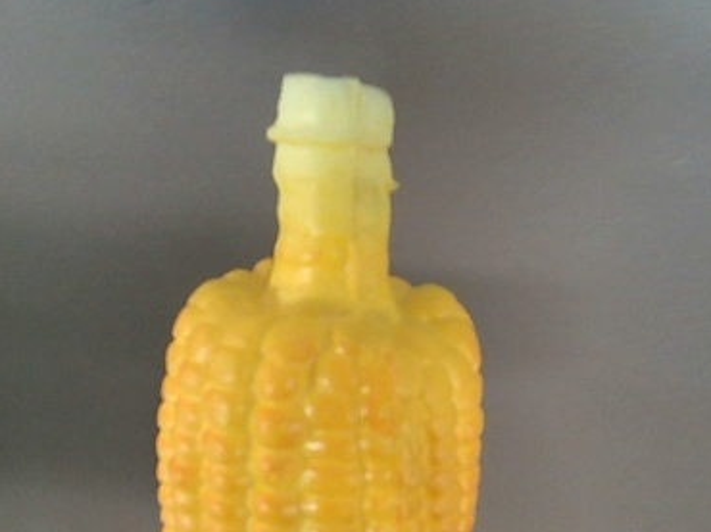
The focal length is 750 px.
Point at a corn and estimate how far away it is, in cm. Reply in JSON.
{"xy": [319, 438], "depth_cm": 10.7}
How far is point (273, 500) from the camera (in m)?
0.11
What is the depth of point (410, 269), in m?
0.23
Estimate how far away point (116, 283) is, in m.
0.26
